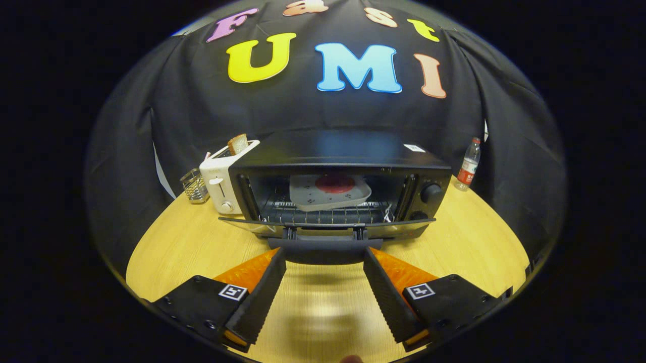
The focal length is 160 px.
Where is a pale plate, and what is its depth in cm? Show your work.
Pixel: (308, 199)
Edge pixels: (289, 193), (371, 193)
Apparent size = 371 - 289 = 82 px
True size ≈ 15.8 cm
Depth = focal length * true size / apparent size = 160 * 15.8 / 82 = 30.8 cm
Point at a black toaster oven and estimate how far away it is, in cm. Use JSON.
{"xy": [343, 166], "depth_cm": 18.7}
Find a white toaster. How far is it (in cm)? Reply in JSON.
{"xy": [222, 176], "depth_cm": 27.0}
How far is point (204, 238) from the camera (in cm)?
23.8
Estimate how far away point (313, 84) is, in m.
0.51
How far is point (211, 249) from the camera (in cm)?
21.9
